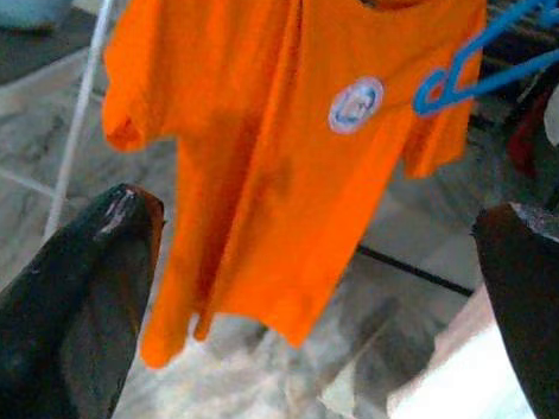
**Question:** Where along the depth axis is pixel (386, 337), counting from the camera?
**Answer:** About 97.3 centimeters.

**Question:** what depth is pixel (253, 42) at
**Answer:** Close to 41.4 centimeters.

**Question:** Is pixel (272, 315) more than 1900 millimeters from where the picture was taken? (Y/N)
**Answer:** N

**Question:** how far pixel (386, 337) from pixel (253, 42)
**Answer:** My estimate is 72.7 centimeters.

